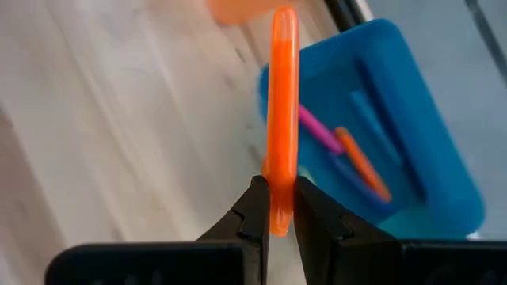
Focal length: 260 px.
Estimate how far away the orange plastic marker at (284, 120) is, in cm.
10.1
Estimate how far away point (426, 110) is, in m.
0.212
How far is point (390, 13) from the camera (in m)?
1.214
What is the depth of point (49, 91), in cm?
22.9
